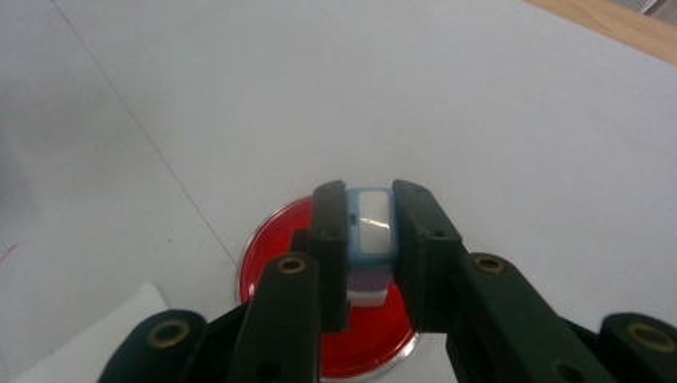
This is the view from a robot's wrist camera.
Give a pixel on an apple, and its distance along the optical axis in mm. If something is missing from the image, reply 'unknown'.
unknown
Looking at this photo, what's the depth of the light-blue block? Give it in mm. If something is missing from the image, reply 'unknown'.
91mm.
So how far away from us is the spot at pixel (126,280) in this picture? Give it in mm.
153mm.
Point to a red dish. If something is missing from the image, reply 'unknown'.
(272,246)
